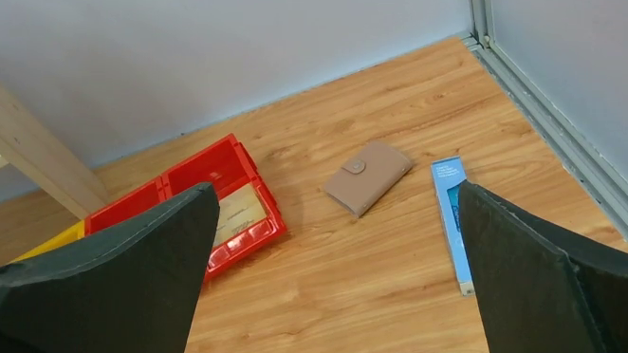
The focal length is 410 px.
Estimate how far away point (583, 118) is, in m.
0.518
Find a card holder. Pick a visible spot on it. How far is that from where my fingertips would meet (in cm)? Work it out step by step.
Where the fingertips would meet: at (321, 194), depth ≈ 14.9 cm
Card holder: at (365, 177), depth ≈ 55.0 cm
Ahead = object depth − fingertip depth = 55.0 − 14.9 = 40.1 cm
Right of the fingertips ≈ 4.4 cm
Down from the fingertips ≈ 2.6 cm
Total distance = √(ahead² + right² + down²) = √(40.1² + 4.4² + 2.6²) = 40.4 cm
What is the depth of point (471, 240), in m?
0.132
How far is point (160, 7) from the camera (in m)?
0.671
